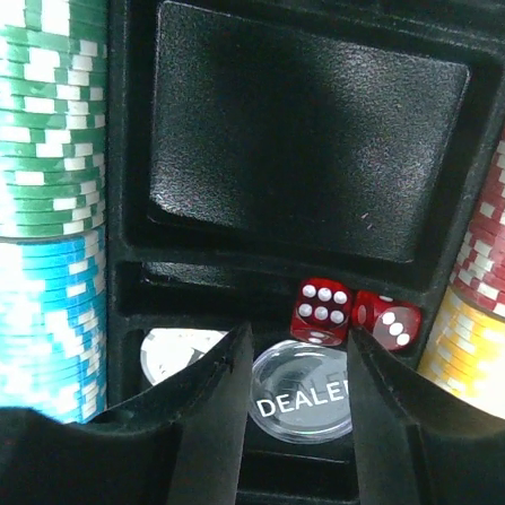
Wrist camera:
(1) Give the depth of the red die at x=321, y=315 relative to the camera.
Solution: The depth is 5 inches.
